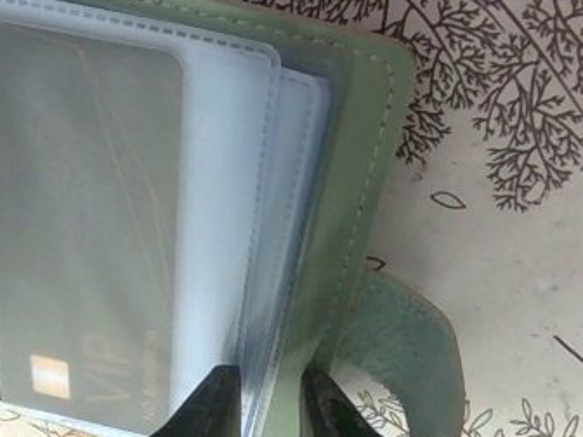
Input: Pick the farther one: the surface at (63, 286) or the surface at (347, 129).
1) the surface at (63, 286)
2) the surface at (347, 129)
Output: 1
Input: The surface at (474, 212) and the surface at (63, 286): distance?
1) 4 cm
2) 8 cm
Output: 2
Input: Distance of the surface at (391, 2) relative to the surface at (314, 172)?
1) 1 cm
2) 3 cm
Output: 2
Input: Range to the surface at (6, 51)?
1) 27 cm
2) 57 cm
3) 13 cm
Output: 3
Input: Okay, the surface at (391, 2) versus the surface at (547, 410): which one's closer to the camera?
1) the surface at (547, 410)
2) the surface at (391, 2)
Output: 2
